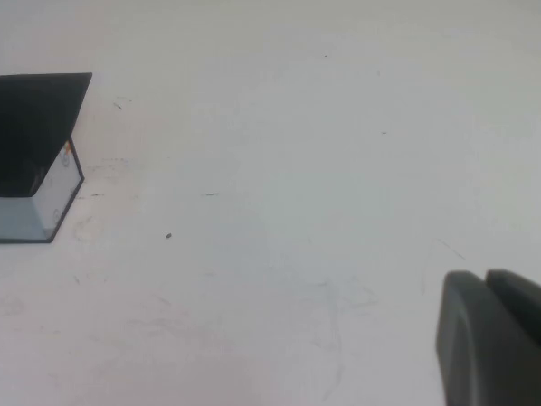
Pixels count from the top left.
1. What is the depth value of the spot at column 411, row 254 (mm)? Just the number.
322
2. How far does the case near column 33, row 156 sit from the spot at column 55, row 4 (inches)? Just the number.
18.2
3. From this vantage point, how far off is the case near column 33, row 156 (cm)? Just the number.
35.3
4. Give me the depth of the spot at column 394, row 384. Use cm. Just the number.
25.4
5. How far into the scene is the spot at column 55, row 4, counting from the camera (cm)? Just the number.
73.3
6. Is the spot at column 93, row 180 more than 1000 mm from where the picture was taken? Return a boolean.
false
